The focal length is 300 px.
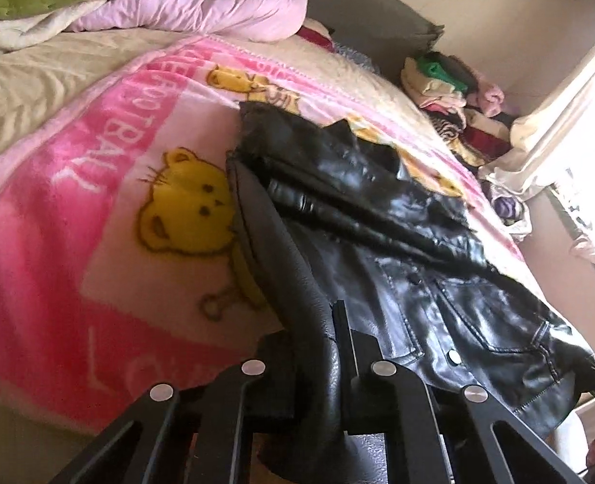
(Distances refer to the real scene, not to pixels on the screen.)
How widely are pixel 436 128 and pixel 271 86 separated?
145.2cm

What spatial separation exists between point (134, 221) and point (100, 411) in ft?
0.489

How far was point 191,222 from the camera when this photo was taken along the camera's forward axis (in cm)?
24.5

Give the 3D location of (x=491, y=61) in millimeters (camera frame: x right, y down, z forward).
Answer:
(1719, -1635, 1886)

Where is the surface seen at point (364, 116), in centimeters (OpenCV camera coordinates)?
(17.6, -33.8, 73.5)

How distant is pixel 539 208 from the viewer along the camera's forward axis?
1.602 meters

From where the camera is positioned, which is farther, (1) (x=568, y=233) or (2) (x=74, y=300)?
(1) (x=568, y=233)

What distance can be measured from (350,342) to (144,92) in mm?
429

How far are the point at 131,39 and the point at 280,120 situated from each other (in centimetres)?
55.0

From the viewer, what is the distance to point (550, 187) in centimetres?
157.3

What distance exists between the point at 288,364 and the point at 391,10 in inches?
92.85

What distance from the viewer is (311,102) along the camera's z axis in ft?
1.985

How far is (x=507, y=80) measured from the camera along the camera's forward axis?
6.473 feet

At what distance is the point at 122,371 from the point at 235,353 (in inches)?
3.33

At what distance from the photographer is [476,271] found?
13.53 inches

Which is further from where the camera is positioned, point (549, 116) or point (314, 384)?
point (549, 116)

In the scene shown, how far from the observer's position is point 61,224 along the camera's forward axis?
17.7 centimetres

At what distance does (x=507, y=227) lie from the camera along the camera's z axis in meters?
1.493

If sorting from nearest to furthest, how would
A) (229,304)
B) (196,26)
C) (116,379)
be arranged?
1. (116,379)
2. (229,304)
3. (196,26)

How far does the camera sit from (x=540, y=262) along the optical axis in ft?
4.798

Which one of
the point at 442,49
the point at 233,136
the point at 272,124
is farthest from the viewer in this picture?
the point at 442,49

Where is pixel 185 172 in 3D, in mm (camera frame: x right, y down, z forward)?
(-118, -71, 289)
